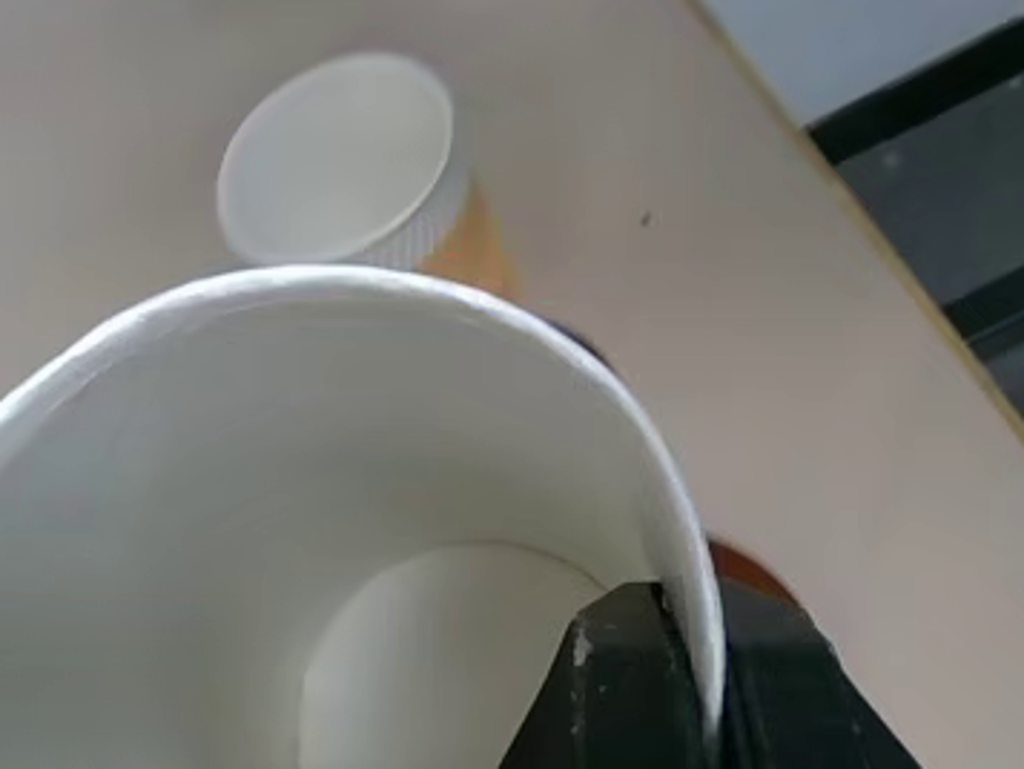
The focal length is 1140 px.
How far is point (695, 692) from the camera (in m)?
0.073
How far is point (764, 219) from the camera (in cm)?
35.4
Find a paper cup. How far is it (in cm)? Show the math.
Position in the image: (348, 170)
Opposite edges: (231, 148), (475, 178)
Apparent size = √((475 − 231)² + (178 − 148)²) = 246 px
Actual size ≈ 7.0 cm
Distance from the camera = focal length × actual size ÷ apparent size = 1140 × 7.0 ÷ 246 = 32.4 cm
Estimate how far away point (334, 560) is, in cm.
13.7
